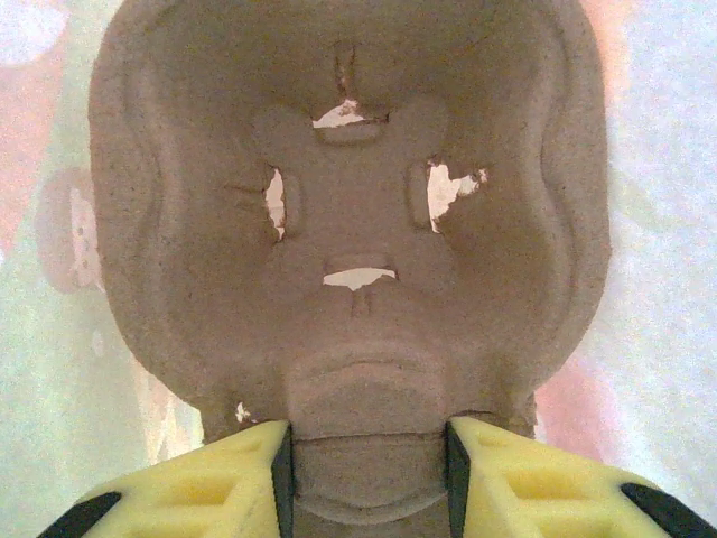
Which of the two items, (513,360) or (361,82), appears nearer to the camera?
(513,360)

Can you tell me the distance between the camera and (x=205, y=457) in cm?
7.4

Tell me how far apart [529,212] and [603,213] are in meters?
0.014

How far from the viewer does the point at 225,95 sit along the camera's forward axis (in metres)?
0.100

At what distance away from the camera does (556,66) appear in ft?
0.285

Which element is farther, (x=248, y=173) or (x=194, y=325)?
(x=248, y=173)

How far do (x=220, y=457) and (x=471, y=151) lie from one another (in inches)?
3.51

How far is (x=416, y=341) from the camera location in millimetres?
90

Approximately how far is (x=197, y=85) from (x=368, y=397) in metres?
0.074

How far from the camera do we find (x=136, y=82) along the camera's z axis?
8.4 cm

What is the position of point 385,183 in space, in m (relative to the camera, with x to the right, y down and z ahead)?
(0.007, -0.024, 0.121)

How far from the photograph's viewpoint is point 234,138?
107mm

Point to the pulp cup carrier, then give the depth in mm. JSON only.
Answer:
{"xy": [353, 224], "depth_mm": 121}

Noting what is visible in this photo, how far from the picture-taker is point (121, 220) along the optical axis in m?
0.084

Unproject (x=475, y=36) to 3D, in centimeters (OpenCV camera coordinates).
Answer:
(2.5, -5.1, 9.5)

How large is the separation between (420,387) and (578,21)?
78 mm

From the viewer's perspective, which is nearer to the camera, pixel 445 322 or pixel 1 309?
pixel 445 322

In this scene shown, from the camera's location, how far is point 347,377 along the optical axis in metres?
0.084
